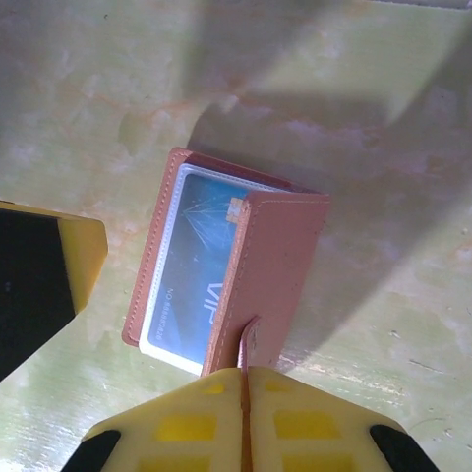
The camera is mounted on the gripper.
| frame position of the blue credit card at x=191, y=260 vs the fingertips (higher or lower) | Higher |
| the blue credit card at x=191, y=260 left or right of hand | Left |
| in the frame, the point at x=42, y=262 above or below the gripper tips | Above |
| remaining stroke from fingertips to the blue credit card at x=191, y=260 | 0.085 m |
